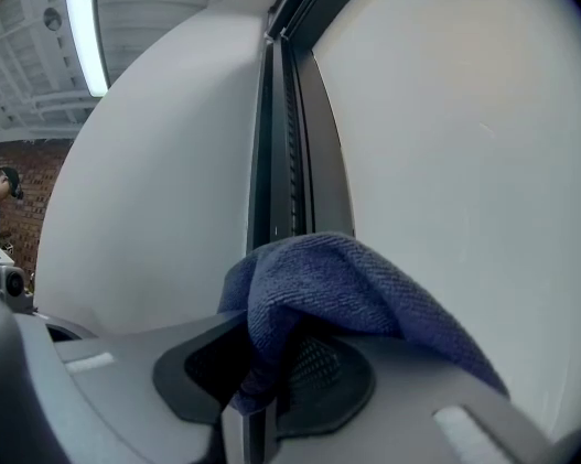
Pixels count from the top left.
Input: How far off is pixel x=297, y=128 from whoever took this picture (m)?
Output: 0.181 m
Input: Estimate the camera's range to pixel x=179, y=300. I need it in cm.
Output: 15.4 cm
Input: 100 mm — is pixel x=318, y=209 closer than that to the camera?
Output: no
